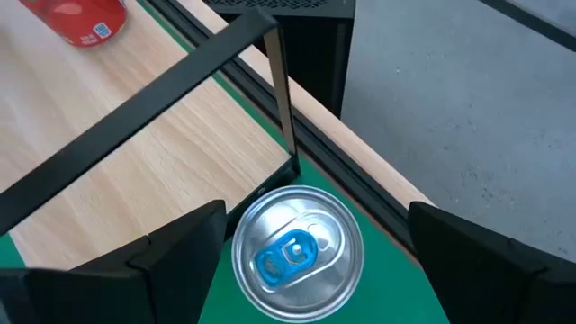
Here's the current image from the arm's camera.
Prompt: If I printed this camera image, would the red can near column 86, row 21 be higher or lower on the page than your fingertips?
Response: In the camera image, the red can near column 86, row 21 appears higher than the fingertips.

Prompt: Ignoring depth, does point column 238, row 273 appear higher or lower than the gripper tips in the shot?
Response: In the shot, point column 238, row 273 appears lower than the gripper tips.

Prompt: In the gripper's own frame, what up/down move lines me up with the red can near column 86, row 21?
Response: Go 0.082 m up.

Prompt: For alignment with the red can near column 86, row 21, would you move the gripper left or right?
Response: Looks like left.

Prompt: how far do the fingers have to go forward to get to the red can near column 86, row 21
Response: Estimated 0.172 m.

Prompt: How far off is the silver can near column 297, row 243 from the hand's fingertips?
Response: Distance is 0.016 m.

